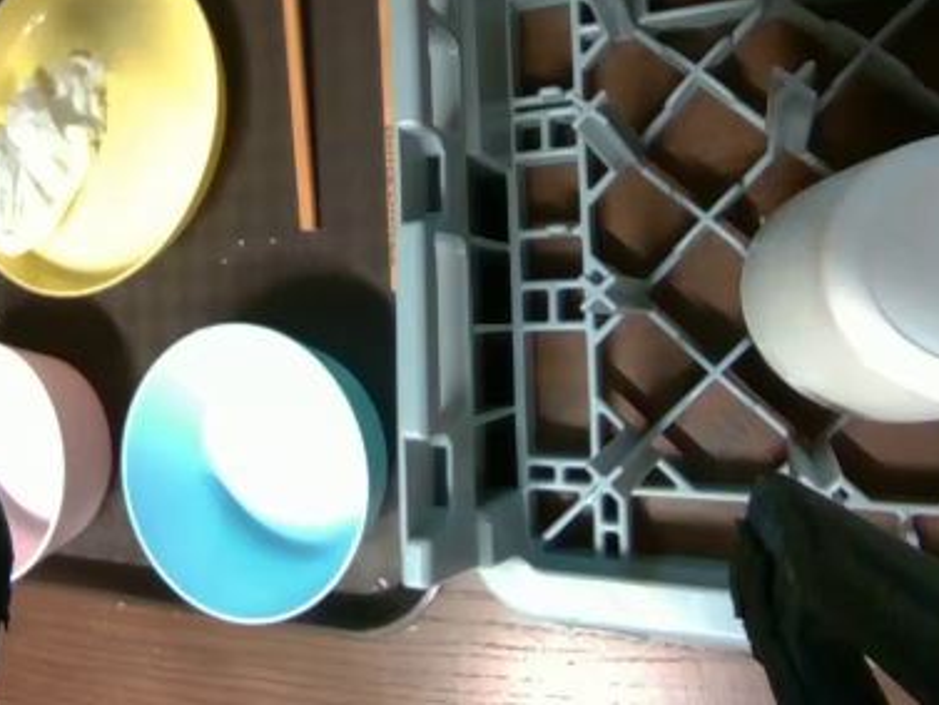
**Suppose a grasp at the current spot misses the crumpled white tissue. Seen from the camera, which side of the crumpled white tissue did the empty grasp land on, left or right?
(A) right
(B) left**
A

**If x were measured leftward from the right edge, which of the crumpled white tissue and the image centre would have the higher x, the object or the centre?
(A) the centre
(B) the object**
B

